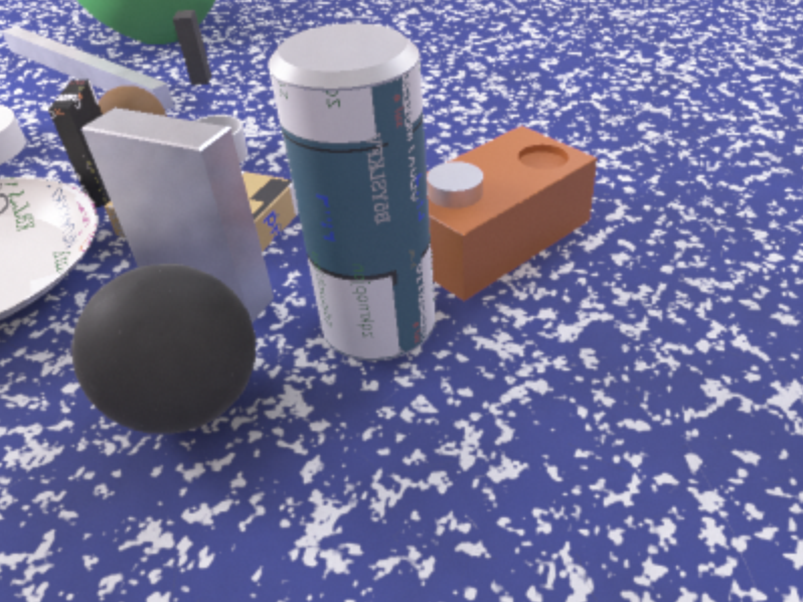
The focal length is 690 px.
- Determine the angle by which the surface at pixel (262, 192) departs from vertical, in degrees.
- 90°
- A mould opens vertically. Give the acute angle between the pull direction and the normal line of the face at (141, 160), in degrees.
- 90°
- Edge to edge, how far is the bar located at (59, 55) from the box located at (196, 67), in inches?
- 1.2 in
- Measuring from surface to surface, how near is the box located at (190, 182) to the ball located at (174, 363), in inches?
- 0.7 in
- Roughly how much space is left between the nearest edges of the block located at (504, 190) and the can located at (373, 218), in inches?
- 0.6 in
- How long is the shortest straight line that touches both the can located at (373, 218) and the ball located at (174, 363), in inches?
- 1.2 in
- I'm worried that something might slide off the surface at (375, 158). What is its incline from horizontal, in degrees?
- 90°
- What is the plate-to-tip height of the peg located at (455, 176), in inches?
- 0.4 in
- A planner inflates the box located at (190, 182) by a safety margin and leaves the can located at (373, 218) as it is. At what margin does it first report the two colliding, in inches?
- 1.3 in
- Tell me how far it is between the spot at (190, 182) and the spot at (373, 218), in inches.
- 3.4 in
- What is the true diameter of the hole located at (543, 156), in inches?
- 1.1 in
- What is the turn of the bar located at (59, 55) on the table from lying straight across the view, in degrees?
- 40°
